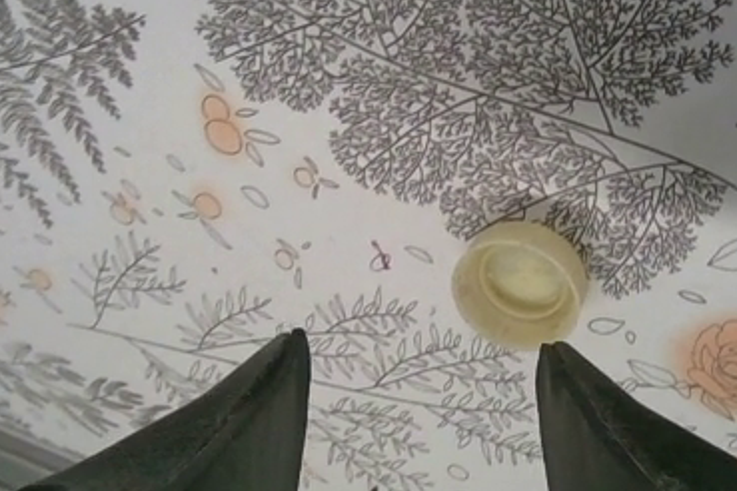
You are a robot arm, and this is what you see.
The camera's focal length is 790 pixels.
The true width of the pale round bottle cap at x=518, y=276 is 3.0 centimeters.
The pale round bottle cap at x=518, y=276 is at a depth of 19.0 centimeters.
